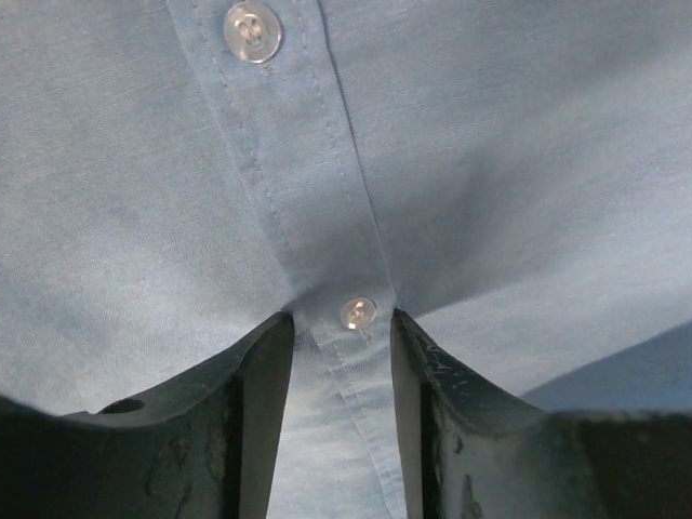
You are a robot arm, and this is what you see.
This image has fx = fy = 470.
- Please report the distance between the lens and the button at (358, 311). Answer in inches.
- About 5.2 in.
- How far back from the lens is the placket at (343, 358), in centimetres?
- About 14.1 cm.
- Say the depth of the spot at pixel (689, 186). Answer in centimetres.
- About 11.5 cm.
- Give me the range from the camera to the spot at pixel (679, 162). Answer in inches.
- About 4.4 in.
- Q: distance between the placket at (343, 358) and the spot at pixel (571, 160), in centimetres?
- About 8.2 cm.
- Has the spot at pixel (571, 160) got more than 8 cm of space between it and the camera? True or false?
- True.
